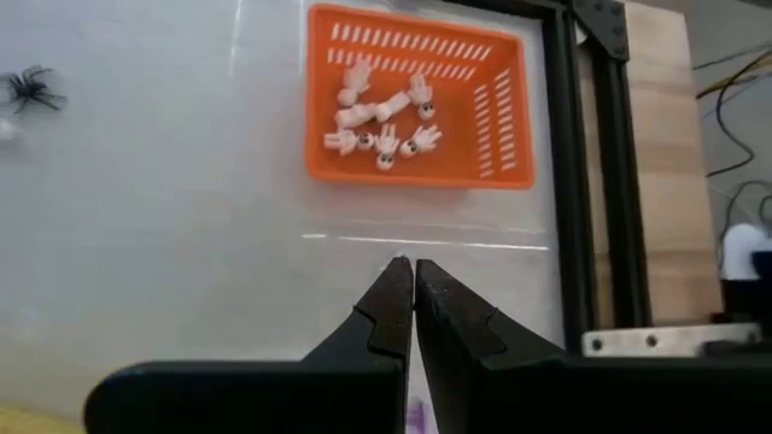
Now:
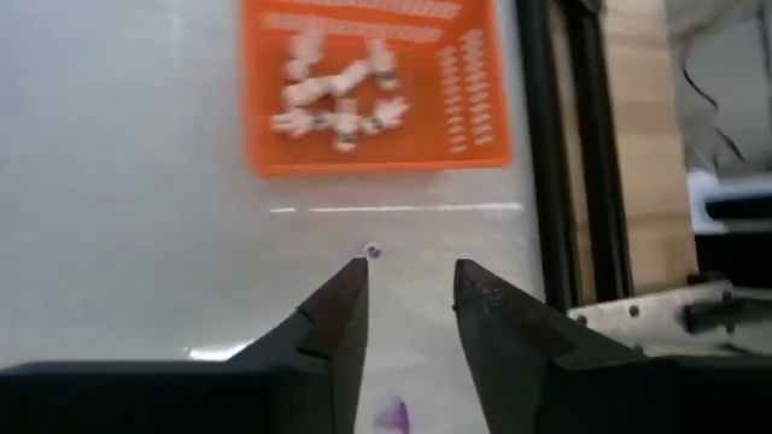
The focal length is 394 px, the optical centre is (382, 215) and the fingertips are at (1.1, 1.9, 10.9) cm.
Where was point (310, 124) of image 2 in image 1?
[356, 143]
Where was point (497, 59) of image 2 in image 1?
[524, 97]
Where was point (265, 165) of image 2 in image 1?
[318, 170]
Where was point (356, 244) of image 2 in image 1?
[388, 253]
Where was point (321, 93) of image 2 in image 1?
[367, 117]
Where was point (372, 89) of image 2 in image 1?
[411, 117]
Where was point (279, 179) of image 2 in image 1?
[327, 184]
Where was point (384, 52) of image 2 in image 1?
[422, 86]
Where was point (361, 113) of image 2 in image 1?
[400, 137]
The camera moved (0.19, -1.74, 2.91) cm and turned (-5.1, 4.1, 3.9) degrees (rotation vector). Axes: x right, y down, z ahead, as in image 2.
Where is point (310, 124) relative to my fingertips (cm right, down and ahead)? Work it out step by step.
Same point in image 1: (356, 143)
Lens distortion: small
With the camera's turn undone = (356, 143) rotated by (5.1, -4.1, -3.9) degrees = (320, 108)
Shift in y = 108 − 124 = -16 px
Pixels from centre = 108 − 215 = -107 px
Depth = (focal length × move down − pixels from centre × move ahead) / shift = (394 × (-1.74) − (-107) × 2.91) / (-16) = (-685.56 − (-311.37)) / (-16) = -374.19 / (-16) = 23.4 cm
Right of the camera = (x − centre x) × depth / focal length = (310 − 382) × 23.4 / 394 = -4.3 cm
Down from the camera = (y − centre y) × depth / focal length = (124 − 215) × 23.4 / 394 = -5.4 cm
From the fingertips = (right, down, depth) − fingertips = (-4.3, -5.4, 23.4) − (1.1, 1.9, 10.9) = (-5.4, -7.3, 12.5) cm
Between the fingers? no
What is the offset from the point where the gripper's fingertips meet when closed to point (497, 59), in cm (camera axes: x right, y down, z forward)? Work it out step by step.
Same point in image 1: (524, 97)
Lens distortion: small
With the camera's turn undone = (524, 97) rotated by (5.1, -4.1, -3.9) degrees = (487, 52)
Shift in x = 487 − 497 = -10 px
Pixels from centre = 487 − 382 = 105 px
Depth = (focal length × move right − pixels from centre × move ahead) / shift = (394 × 0.19 − 105 × 2.91) / (-10) = (74.86 − 305.55) / (-10) = -230.69 / (-10) = 23.1 cm
Right of the camera = (x − centre x) × depth / focal length = (497 − 382) × 23.1 / 394 = 6.7 cm
Down from the camera = (y − centre y) × depth / focal length = (59 − 215) × 23.1 / 394 = -9.1 cm
From the fingertips = (right, down, depth) − fingertips = (6.7, -9.1, 23.1) − (1.1, 1.9, 10.9) = (5.6, -11.0, 12.2) cm
Between the fingers? no
